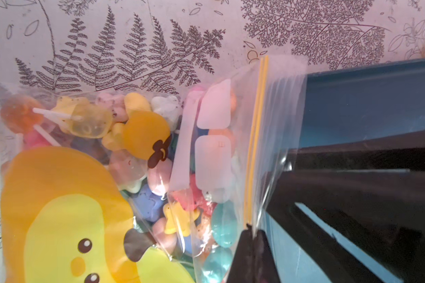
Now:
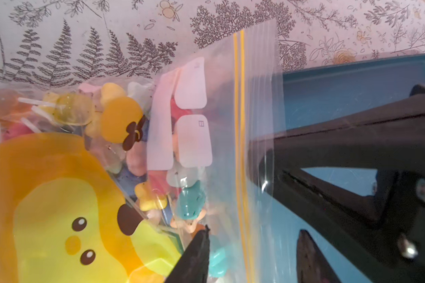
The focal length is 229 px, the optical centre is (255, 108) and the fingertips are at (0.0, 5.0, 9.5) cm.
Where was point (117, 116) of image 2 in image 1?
[139, 131]
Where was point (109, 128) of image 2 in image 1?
[131, 143]
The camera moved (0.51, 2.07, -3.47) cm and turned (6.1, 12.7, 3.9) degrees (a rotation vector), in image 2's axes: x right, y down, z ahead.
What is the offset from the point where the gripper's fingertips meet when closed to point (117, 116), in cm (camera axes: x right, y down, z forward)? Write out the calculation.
Same point in image 1: (139, 131)
Lens distortion: small
Corrected for the turn = (139, 131) rotated by (-6.1, -12.7, -3.9) degrees = (66, 173)
Shift in y = 173 - 116 = 57 px
Pixels from centre = 173 - 108 = 65 px
Depth = (focal length × move down - pixels from centre × move ahead) / shift = (229 × 2.07 - 65 × (-3.47)) / 57 = (474.03 - (-225.55)) / 57 = 699.58 / 57 = 12.3 cm
Right of the camera = (x - centre x) × depth / focal length = (117 - 255) × 12.3 / 229 = -7.4 cm
Down from the camera = (y - centre y) × depth / focal length = (116 - 108) × 12.3 / 229 = 0.4 cm
From the fingertips = (right, down, depth) - fingertips = (-7.4, 0.4, 12.3) - (0.0, 5.0, 9.5) = (-7.4, -4.6, 2.8) cm
Between the fingers? no
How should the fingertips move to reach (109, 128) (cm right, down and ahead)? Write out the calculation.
Same point in image 1: (131, 143)
Lens distortion: small
Corrected for the turn = (131, 143) rotated by (-6.1, -12.7, -3.9) degrees = (54, 189)
Shift in y = 189 - 128 = 61 px
Pixels from centre = 189 - 108 = 81 px
Depth = (focal length × move down - pixels from centre × move ahead) / shift = (229 × 2.07 - 81 × (-3.47)) / 61 = (474.03 - (-281.07)) / 61 = 755.1 / 61 = 12.4 cm
Right of the camera = (x - centre x) × depth / focal length = (109 - 255) × 12.4 / 229 = -7.9 cm
Down from the camera = (y - centre y) × depth / focal length = (128 - 108) × 12.4 / 229 = 1.1 cm
From the fingertips = (right, down, depth) - fingertips = (-7.9, 1.1, 12.4) - (0.0, 5.0, 9.5) = (-7.9, -3.9, 2.9) cm
Between the fingers? no
